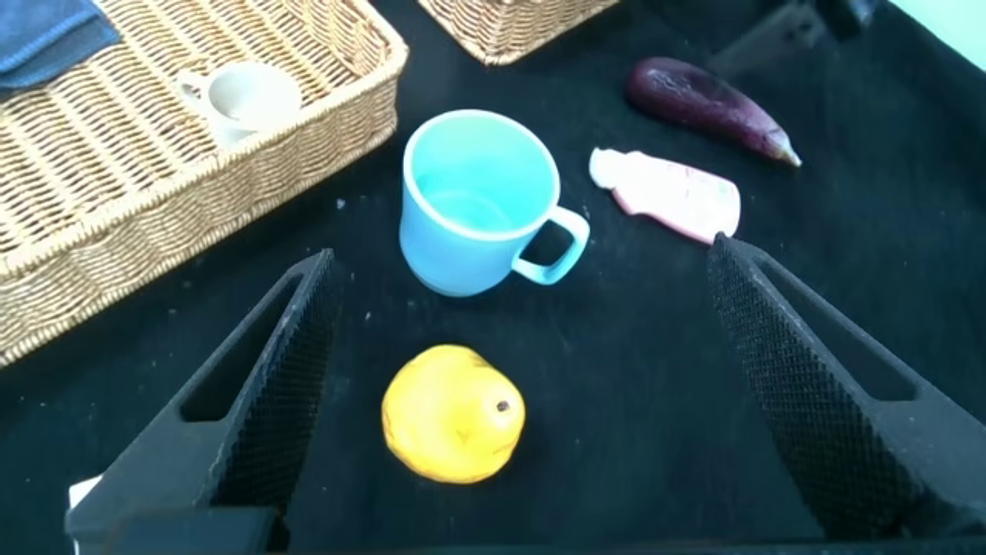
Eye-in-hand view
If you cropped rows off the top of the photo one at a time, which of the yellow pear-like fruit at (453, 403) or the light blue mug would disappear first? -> the light blue mug
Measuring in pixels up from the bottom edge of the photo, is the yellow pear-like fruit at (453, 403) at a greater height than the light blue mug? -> no
